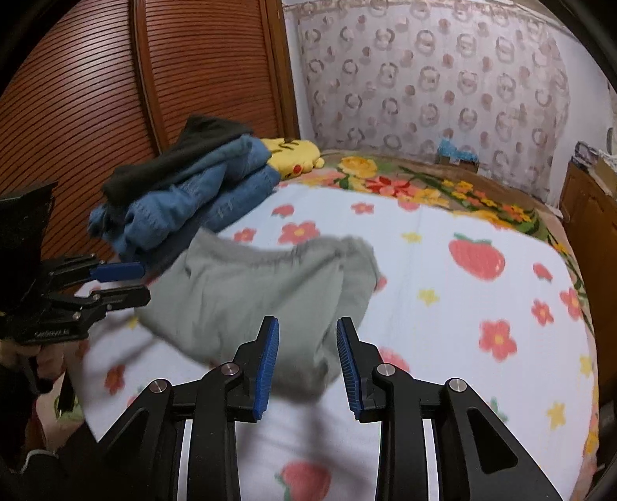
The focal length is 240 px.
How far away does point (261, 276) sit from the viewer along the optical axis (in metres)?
0.215

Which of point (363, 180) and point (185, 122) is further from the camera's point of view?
point (363, 180)

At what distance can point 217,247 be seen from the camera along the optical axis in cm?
26.7

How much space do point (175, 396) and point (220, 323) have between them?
123 mm

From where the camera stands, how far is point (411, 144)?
1725 mm

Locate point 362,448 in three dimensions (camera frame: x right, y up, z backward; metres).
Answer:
(0.035, -0.126, -0.115)

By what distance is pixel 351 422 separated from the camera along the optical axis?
0.131m

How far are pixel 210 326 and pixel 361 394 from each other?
0.152 m

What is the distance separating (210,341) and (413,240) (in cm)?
24.6

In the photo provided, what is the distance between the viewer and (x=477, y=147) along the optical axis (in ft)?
4.619

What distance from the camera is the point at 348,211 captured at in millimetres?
345

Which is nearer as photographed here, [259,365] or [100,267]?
[259,365]

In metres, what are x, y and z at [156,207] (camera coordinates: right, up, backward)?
(-0.176, 0.053, -0.242)

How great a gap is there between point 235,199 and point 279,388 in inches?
10.68

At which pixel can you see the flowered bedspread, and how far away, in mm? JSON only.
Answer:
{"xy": [446, 277], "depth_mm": 226}

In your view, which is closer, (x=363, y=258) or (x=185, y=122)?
(x=363, y=258)

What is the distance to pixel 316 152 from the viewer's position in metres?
1.175

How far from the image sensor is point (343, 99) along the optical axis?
178.6 centimetres
